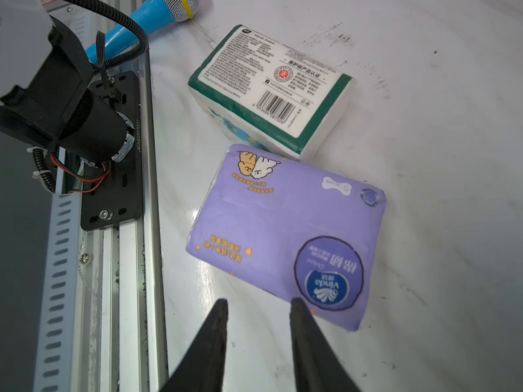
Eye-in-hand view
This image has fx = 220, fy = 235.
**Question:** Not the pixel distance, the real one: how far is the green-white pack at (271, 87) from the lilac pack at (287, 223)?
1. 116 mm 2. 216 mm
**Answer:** 1. 116 mm

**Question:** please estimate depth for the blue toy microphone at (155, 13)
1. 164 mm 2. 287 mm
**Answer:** 2. 287 mm

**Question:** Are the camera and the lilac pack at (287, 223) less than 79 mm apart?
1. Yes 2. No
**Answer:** 2. No

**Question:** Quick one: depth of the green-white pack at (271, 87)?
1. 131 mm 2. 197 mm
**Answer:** 2. 197 mm

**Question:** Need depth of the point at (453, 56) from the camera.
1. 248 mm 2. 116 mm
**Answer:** 1. 248 mm

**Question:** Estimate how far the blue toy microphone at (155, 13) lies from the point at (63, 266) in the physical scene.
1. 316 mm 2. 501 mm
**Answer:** 1. 316 mm

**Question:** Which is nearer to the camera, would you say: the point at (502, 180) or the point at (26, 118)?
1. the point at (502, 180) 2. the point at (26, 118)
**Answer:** 2. the point at (26, 118)

